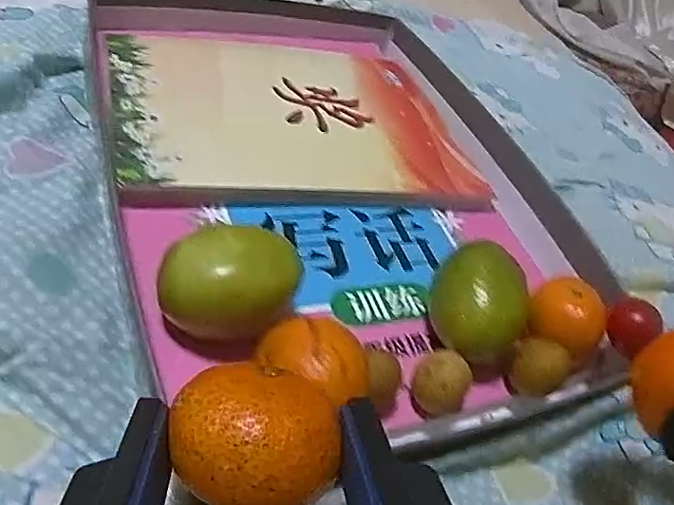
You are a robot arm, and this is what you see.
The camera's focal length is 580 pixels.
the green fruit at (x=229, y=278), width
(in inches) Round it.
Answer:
about 2 inches
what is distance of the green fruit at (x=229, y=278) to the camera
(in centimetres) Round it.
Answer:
about 19 centimetres
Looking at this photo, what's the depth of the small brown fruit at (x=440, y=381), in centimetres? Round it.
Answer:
about 20 centimetres
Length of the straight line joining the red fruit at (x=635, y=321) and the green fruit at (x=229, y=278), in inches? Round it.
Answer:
about 7 inches
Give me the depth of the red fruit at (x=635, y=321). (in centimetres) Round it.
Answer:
about 22 centimetres
